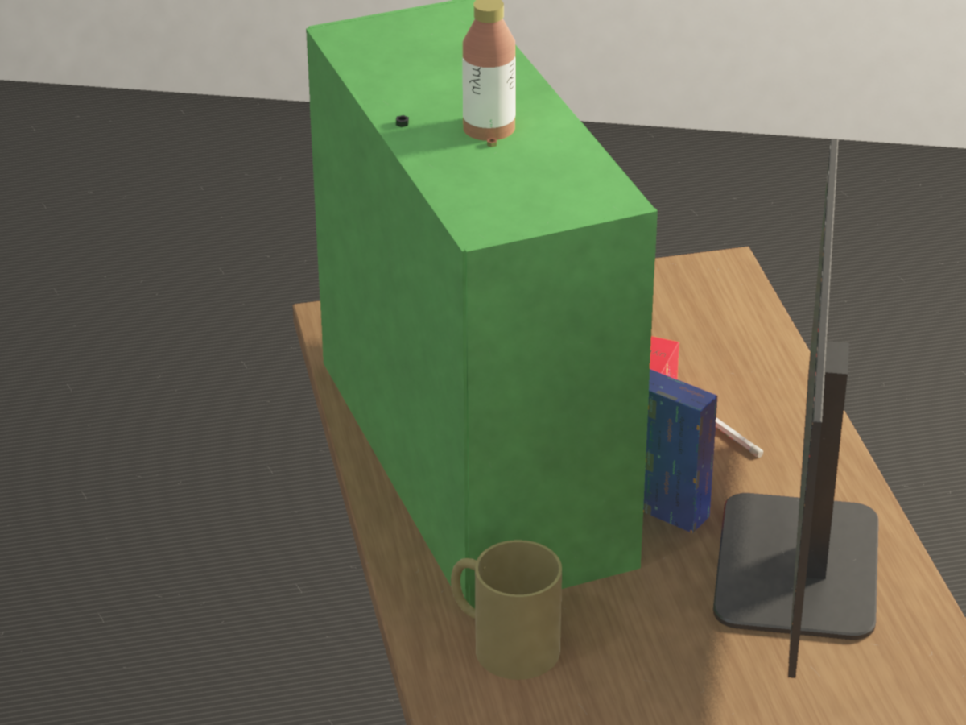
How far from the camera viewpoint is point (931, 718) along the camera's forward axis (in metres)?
2.349

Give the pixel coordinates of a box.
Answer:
(679,452)

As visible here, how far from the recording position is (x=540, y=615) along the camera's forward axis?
2.354m

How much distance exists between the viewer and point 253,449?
4.169 meters

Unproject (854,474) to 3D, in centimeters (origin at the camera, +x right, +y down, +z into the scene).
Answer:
(42.1, 12.7, 266.8)

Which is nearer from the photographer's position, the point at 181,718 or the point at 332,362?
the point at 332,362

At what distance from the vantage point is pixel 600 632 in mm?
2454

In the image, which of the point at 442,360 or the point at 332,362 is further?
the point at 332,362

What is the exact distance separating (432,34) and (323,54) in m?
0.125

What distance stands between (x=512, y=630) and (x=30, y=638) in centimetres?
160.9

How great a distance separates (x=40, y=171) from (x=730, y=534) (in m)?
2.726

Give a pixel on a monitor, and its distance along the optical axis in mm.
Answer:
(774, 518), 2590 mm

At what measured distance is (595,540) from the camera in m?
2.489

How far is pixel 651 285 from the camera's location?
232.3 centimetres

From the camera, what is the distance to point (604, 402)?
7.826 feet

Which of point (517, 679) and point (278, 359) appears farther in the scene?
point (278, 359)

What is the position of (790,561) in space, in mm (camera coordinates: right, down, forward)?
(331, 214, 2530)

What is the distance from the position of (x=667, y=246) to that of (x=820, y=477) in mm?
2299

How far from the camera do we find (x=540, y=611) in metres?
2.350
